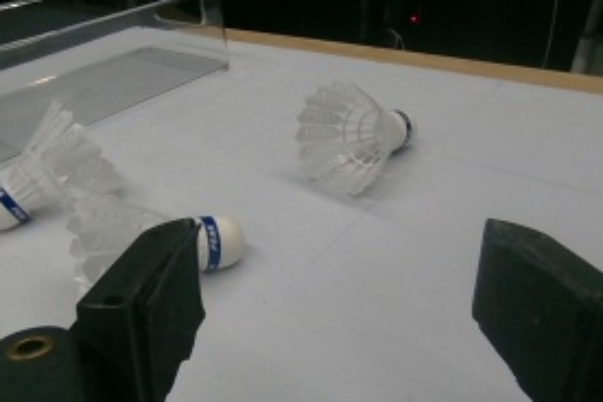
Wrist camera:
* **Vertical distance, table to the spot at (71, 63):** 5.4 cm
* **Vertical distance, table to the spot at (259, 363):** 0.0 cm
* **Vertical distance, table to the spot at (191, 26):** 5.1 cm
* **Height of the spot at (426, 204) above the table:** 0.0 cm
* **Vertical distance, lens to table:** 15.1 cm
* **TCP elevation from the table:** 7.7 cm
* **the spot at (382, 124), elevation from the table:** 3.6 cm
